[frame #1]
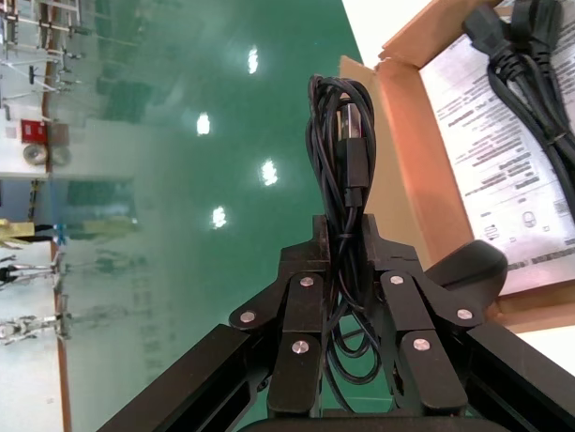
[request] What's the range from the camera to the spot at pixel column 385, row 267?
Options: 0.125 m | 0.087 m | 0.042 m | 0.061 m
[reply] 0.125 m
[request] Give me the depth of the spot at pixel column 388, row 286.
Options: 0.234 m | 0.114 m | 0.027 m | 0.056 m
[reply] 0.114 m
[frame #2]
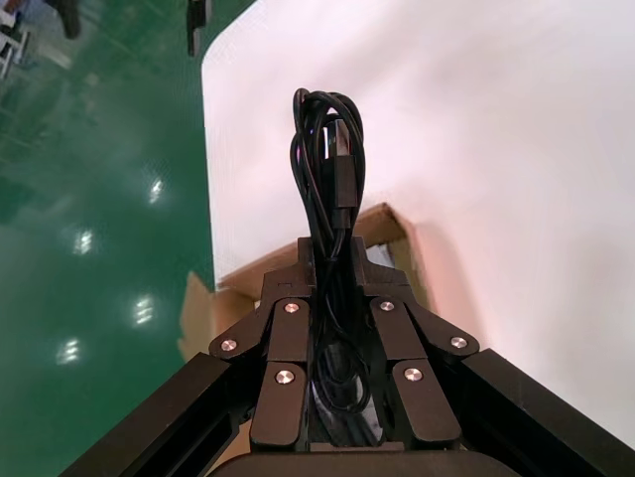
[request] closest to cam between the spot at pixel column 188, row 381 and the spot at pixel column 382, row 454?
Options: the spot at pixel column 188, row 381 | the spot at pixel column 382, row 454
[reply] the spot at pixel column 382, row 454
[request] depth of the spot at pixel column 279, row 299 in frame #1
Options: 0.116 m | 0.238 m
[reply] 0.116 m
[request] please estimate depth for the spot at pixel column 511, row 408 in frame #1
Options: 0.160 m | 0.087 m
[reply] 0.087 m
